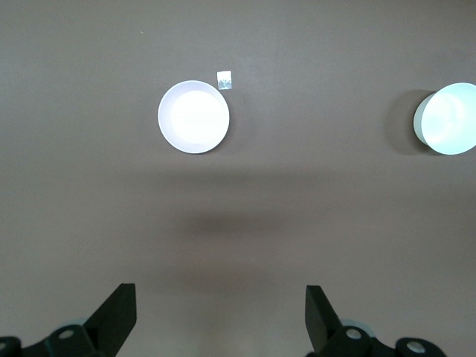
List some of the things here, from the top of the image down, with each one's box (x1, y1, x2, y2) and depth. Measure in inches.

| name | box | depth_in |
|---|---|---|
| white bowl | [158, 80, 229, 154] | 20.5 |
| white bowl | [414, 83, 476, 155] | 20.4 |

